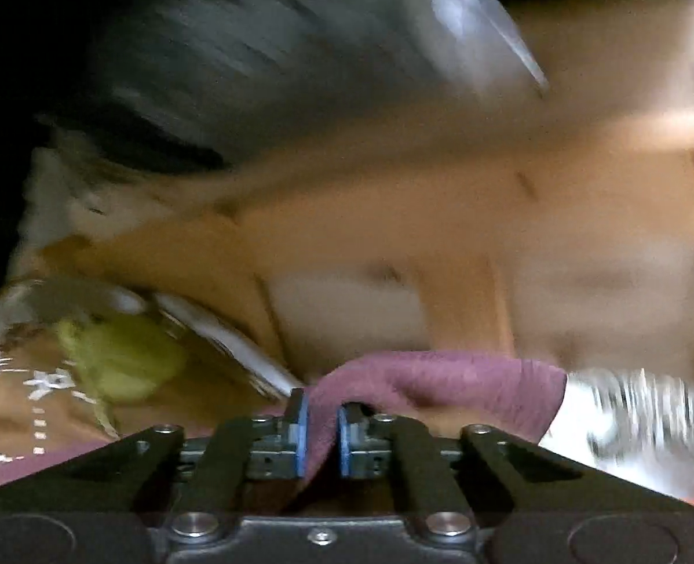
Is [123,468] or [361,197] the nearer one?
[123,468]

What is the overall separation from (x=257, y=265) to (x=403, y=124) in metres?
0.160

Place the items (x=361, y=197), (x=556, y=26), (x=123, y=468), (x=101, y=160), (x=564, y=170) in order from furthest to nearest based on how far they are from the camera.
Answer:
(x=101, y=160), (x=361, y=197), (x=564, y=170), (x=556, y=26), (x=123, y=468)

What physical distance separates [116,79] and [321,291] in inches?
7.43

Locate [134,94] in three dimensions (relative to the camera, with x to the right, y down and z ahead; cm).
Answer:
(-11.4, -10.4, 20.1)

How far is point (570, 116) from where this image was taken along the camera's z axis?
16.9 centimetres

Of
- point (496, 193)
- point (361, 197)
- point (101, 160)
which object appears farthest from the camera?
point (101, 160)

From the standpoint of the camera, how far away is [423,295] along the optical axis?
0.830 feet

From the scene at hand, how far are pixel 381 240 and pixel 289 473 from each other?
17.6 cm

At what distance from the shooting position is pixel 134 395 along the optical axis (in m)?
0.243

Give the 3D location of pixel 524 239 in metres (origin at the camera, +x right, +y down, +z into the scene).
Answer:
(0.091, -0.022, 0.208)

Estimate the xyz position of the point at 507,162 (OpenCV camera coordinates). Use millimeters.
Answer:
(77, -57, 192)

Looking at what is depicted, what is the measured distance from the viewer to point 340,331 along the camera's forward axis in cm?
29.8

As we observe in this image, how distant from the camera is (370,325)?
0.283 m

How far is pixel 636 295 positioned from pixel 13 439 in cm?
37.8

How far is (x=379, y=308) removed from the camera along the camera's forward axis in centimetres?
27.4

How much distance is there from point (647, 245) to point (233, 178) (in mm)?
248

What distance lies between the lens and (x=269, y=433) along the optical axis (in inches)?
3.72

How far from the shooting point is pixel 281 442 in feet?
0.304

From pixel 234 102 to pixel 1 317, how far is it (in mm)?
310

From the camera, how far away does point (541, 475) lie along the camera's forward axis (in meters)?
0.075

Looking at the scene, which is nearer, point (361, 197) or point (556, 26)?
point (556, 26)

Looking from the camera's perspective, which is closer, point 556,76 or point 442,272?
point 556,76
